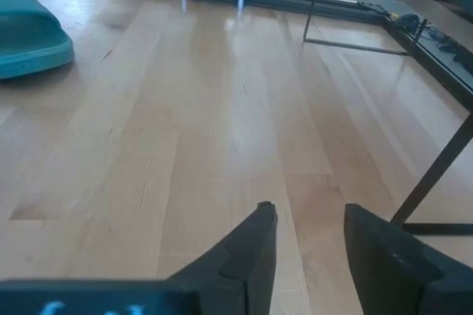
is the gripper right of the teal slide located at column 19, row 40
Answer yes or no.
Yes.

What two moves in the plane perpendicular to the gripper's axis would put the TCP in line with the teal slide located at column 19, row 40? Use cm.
27 centimetres to the left, 7 centimetres up.

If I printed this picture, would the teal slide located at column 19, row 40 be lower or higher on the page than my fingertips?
Higher.

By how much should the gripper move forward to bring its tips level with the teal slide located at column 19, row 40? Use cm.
Roughly 24 centimetres.

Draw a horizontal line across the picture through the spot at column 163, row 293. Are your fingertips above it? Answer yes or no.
Yes.

